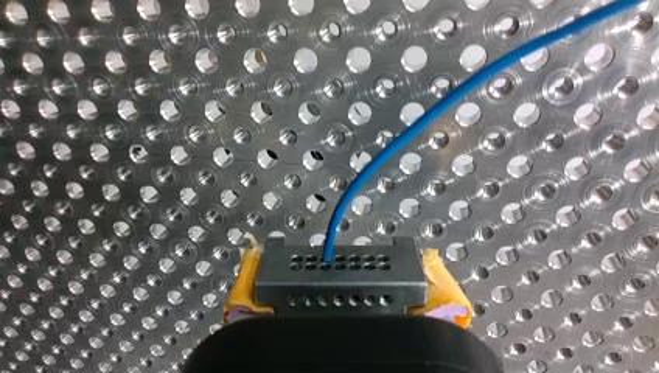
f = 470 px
Relative to the camera, the point at 280,269 sits at a depth of 12 centimetres.
Relative to the camera, the point at 14,330 sits at a depth of 29 centimetres.
Relative to the camera, the point at 353,52 sits at a depth of 17 centimetres.
